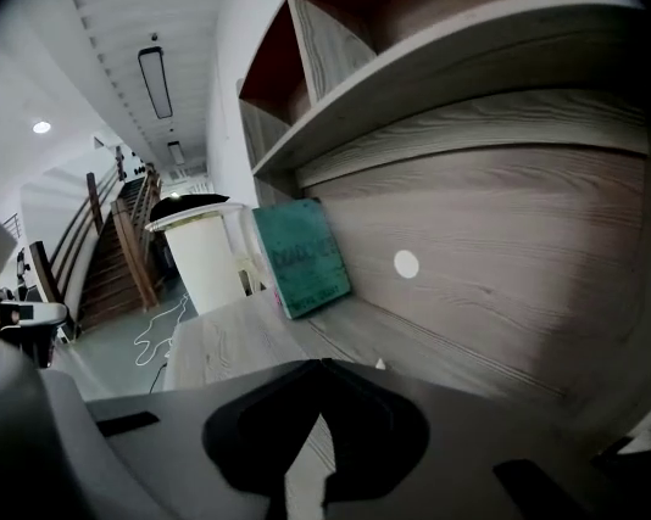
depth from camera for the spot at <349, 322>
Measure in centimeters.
About 35.4cm
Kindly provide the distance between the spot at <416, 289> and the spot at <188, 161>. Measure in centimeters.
About 537.0cm
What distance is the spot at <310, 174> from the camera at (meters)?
About 0.430m
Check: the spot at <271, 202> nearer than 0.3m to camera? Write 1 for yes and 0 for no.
0
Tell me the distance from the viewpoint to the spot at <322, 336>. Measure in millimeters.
About 325mm
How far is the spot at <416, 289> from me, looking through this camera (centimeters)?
About 29.3cm
